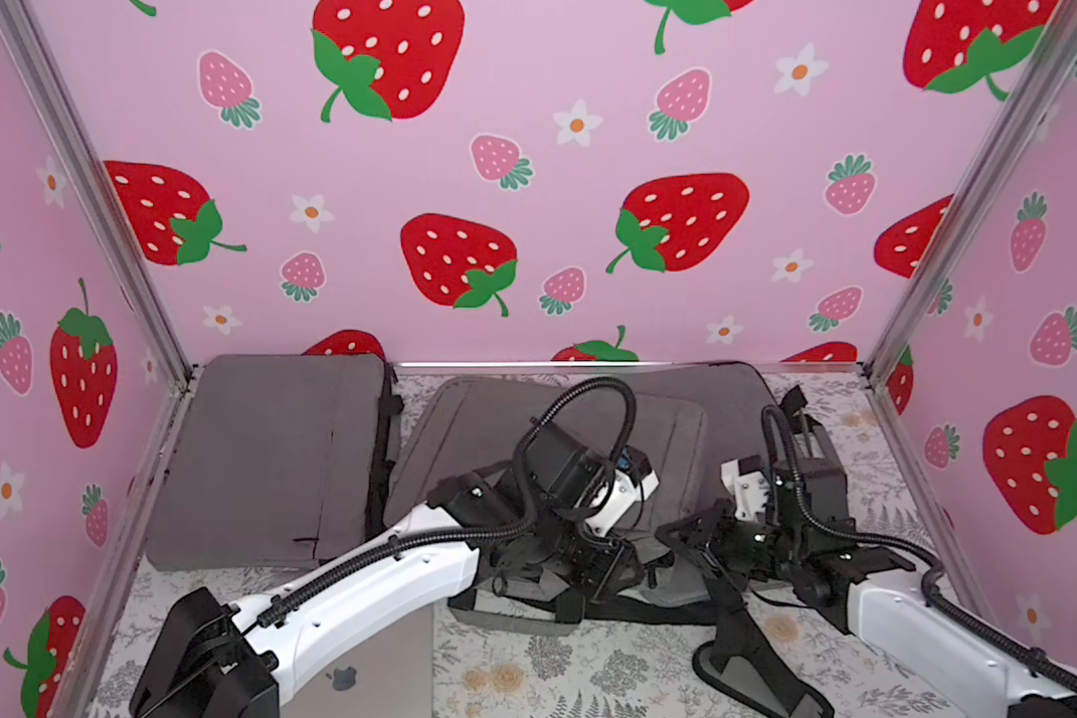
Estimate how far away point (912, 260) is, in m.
1.121
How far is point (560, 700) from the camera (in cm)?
88.6
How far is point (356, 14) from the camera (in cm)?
85.4
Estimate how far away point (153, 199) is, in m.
1.024
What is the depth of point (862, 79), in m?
0.914
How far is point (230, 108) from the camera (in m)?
0.938
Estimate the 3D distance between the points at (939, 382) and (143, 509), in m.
1.255
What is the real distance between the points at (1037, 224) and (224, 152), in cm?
103.9
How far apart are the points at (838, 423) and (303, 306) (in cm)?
87.8
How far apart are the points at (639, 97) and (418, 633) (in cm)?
73.8
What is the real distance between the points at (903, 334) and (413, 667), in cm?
93.2
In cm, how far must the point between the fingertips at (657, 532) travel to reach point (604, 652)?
17.4
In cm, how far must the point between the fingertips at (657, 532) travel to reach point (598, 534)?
19.5
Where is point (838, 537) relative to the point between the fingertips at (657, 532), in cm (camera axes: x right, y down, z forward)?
13.2, -1.8, -17.8
